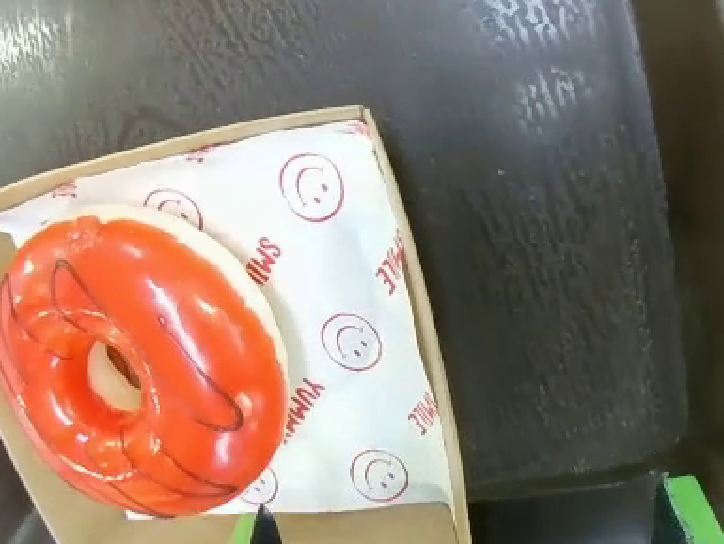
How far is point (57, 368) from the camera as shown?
17.2 cm

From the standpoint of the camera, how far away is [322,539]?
192mm

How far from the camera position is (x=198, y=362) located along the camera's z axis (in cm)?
15.6

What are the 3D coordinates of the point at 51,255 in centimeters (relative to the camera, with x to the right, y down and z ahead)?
(-8.0, -0.5, 16.3)

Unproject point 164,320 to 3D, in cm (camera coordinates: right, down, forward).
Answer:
(-4.6, 1.1, 15.5)

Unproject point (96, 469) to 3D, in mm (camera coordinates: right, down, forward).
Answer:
(-72, 52, 169)

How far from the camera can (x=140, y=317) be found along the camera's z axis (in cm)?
15.6

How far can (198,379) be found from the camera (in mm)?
157

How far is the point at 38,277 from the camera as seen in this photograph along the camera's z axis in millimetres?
166

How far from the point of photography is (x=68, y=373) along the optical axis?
0.173 meters

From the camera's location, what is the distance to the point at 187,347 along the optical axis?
15.5 cm

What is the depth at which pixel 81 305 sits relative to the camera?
0.163m
